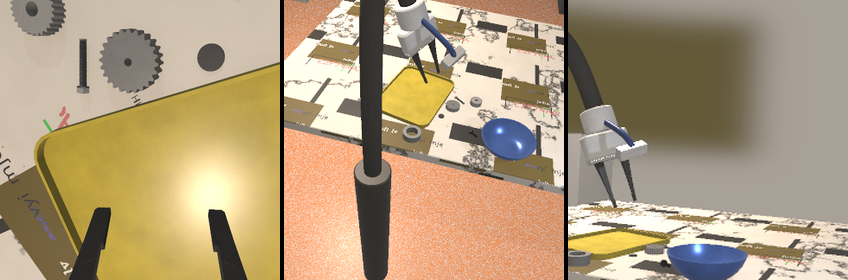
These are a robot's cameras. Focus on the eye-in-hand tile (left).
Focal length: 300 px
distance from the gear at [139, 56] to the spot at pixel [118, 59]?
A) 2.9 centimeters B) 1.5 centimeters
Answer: B
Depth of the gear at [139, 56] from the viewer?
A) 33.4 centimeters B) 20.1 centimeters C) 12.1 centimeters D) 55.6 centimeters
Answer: B
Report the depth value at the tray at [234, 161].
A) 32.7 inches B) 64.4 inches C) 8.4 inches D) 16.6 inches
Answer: C
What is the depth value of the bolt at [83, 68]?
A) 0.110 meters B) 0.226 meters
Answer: B
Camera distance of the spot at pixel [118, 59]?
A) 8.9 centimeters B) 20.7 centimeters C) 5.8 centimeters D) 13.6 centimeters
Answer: B
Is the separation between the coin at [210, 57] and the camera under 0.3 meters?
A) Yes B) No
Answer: A
